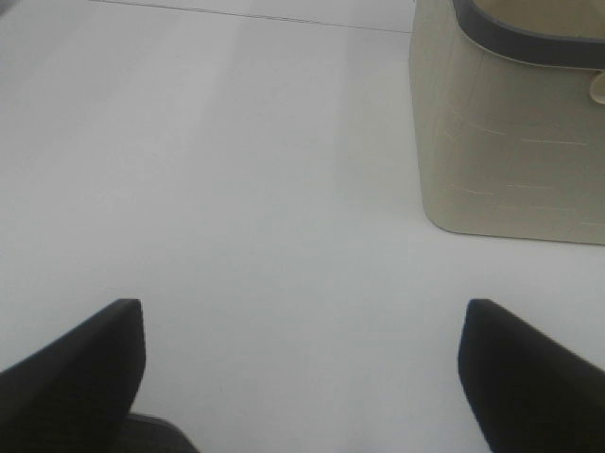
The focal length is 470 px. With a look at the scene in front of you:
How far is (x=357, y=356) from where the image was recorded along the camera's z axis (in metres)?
0.37

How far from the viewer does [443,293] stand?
0.40 meters

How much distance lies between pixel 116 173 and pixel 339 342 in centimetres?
28.8

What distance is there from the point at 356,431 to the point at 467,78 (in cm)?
25.7

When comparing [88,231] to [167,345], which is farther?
[88,231]

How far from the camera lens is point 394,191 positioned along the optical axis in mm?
479

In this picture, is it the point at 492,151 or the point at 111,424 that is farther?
the point at 492,151

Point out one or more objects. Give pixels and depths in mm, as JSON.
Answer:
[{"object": "beige bin", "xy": [502, 161], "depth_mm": 362}]

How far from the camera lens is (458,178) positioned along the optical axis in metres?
0.39

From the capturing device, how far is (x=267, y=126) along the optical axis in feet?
1.78

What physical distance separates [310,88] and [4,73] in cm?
38.7

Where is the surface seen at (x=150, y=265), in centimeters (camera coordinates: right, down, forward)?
(-13.4, 4.9, 42.0)

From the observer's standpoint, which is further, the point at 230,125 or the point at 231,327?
the point at 230,125

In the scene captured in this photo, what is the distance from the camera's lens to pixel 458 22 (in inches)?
12.33

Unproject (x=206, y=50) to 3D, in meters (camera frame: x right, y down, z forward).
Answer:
(-0.130, -0.216, 0.641)

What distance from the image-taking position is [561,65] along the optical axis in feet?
0.94

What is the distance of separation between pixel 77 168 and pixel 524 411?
0.50 m

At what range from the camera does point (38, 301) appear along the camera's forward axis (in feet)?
1.30
